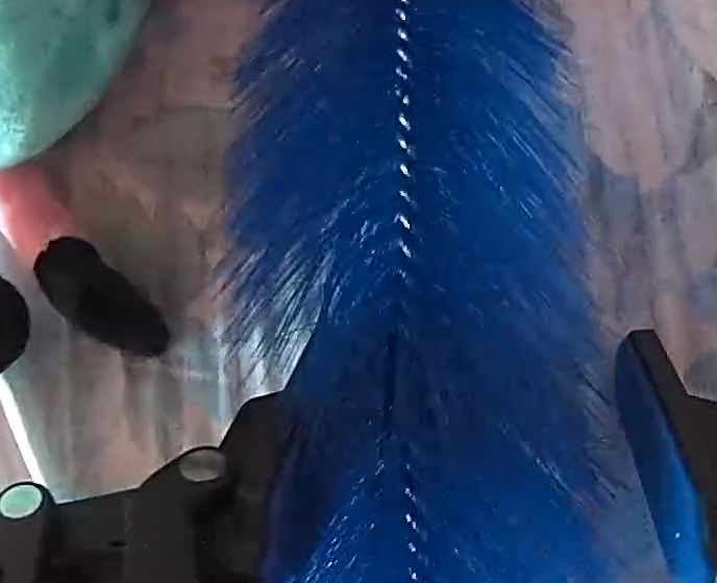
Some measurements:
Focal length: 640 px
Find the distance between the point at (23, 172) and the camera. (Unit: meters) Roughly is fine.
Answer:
0.13
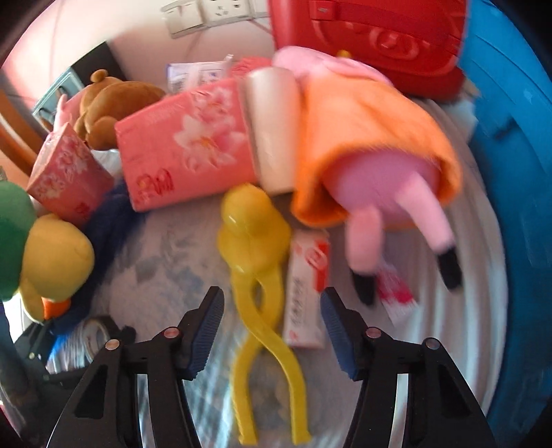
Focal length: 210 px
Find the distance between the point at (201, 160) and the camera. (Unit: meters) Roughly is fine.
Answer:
0.15
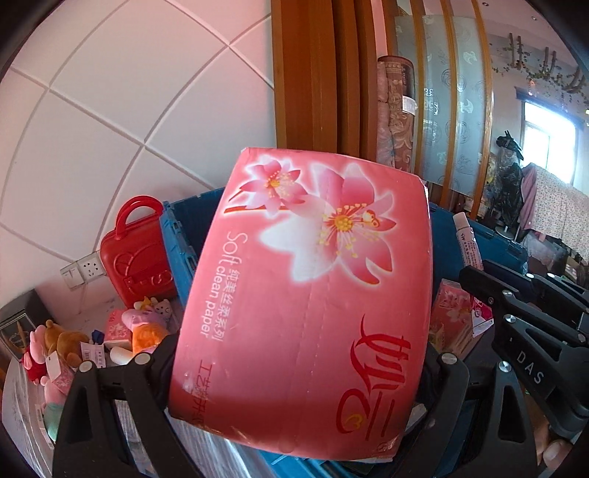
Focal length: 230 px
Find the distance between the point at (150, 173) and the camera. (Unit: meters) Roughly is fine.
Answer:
0.52
